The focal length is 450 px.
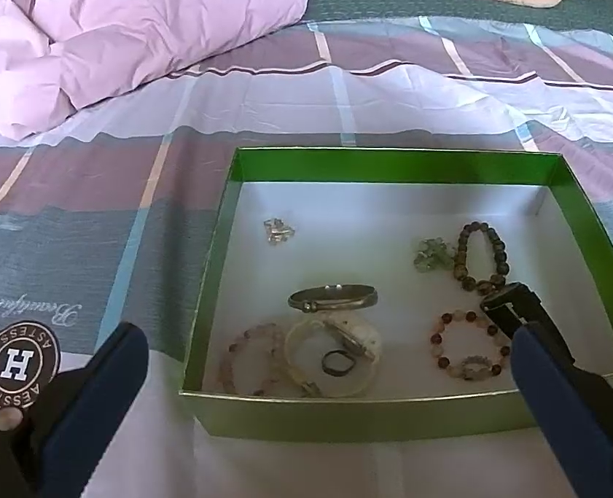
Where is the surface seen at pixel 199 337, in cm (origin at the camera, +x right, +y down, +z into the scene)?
(-6.1, 5.1, 24.6)

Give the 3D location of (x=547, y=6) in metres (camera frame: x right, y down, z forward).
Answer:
(0.561, -0.551, 0.821)

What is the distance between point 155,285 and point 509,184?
0.307m

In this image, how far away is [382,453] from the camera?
255 millimetres

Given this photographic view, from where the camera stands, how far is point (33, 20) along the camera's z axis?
1.627 feet

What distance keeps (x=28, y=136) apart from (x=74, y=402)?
0.557 meters

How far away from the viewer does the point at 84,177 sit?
0.435 m

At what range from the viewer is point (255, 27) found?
2.040 feet

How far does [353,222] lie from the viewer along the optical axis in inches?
15.10

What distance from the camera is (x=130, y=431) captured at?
25.9 cm

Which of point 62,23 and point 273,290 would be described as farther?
point 62,23

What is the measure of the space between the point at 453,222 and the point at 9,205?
45.4cm

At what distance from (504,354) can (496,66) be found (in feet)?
1.573

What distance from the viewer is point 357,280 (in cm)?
34.5

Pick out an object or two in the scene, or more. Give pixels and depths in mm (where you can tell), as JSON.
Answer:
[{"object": "green box", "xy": [211, 265], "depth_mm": 273}, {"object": "small clear trinket", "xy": [278, 230]}, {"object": "metal bangle", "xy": [333, 297]}, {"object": "dark bead bracelet", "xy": [482, 255]}, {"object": "reddish bead bracelet", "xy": [470, 346]}, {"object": "ring", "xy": [335, 359]}]

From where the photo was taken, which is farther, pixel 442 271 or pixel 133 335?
pixel 442 271

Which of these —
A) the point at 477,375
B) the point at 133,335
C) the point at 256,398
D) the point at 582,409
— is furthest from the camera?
the point at 477,375

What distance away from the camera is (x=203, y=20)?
1.825ft
